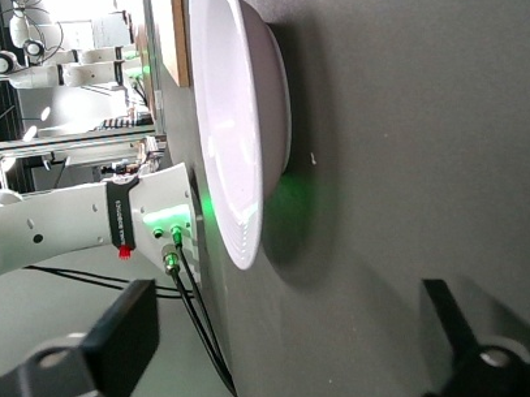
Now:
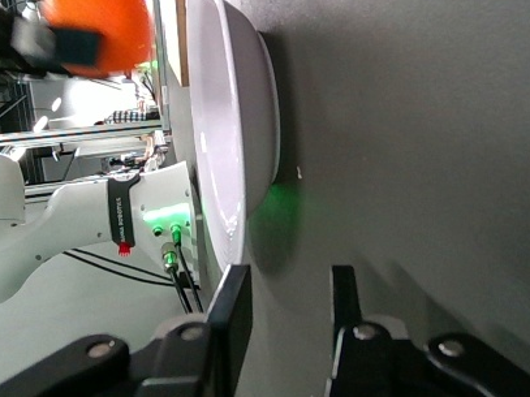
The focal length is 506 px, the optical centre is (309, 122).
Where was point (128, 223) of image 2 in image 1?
[128, 225]
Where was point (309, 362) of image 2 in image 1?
[327, 349]
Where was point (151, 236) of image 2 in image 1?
[152, 238]
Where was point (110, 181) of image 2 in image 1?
[108, 184]
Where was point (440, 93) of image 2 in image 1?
[469, 62]
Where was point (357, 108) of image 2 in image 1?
[377, 88]
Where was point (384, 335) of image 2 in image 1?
on the gripper
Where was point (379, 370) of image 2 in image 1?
on the gripper
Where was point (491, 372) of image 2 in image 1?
on the gripper
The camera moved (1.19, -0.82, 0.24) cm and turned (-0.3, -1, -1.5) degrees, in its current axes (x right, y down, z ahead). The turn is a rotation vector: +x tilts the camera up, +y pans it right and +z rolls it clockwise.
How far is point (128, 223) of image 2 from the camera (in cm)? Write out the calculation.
In image 1: (128, 225)
Lens distortion: small
Without the rotation = (128, 225) rotated by (0.3, 1, 1.5) degrees = (136, 217)
Shift in x = 136 - 128 = 8 px, too small to triangulate
Depth by eye: about 84.5 cm
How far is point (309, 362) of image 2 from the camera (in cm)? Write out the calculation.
In image 1: (327, 349)
Lens distortion: small
Without the rotation = (327, 349) rotated by (0.3, 1, 1.5) degrees = (330, 346)
Shift in x = 330 - 309 = 21 px
Pixels from centre = 330 - 309 = 21 px
Depth = (focal length * move right - pixels from centre * move ahead) / shift = (506 * 1.19 - 21 * 0.24) / 21 = (602.14 - 5.04) / 21 = 597.1 / 21 = 28.4 cm
